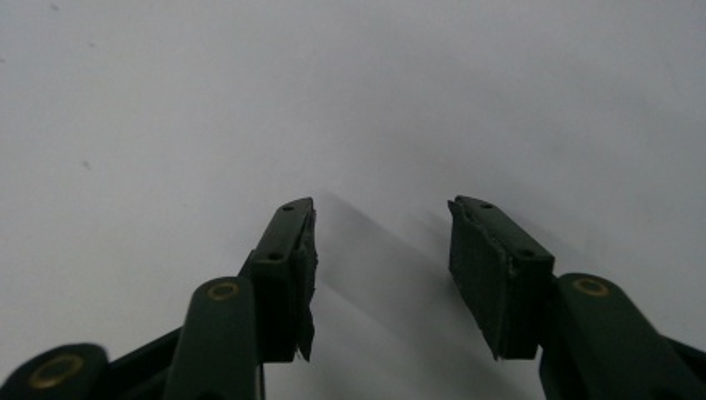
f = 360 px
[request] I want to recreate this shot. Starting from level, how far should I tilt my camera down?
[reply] Approximately 81 deg.
